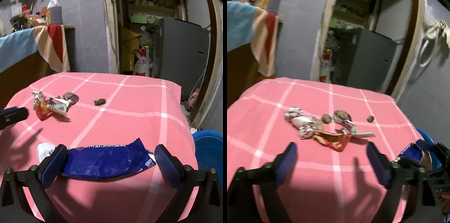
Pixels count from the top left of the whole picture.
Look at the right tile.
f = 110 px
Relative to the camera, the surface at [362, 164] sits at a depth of 13.9 centimetres.
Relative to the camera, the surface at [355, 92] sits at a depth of 33.1 centimetres.
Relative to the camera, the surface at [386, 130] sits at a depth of 22.0 centimetres.
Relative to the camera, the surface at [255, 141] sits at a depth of 10.7 centimetres.
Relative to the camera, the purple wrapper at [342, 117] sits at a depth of 20.0 centimetres.
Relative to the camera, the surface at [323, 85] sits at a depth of 30.6 centimetres.
